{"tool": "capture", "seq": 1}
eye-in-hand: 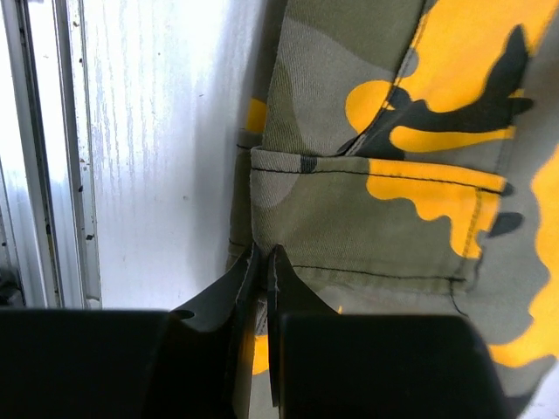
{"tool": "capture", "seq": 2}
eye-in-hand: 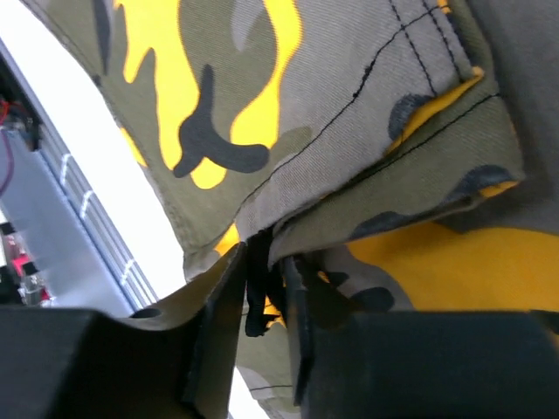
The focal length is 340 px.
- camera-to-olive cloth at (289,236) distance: 0.134 m.
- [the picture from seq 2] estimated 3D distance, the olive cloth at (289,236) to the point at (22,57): 0.407 m.
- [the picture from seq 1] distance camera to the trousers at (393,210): 0.167 m.
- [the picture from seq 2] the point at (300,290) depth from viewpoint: 0.095 m.
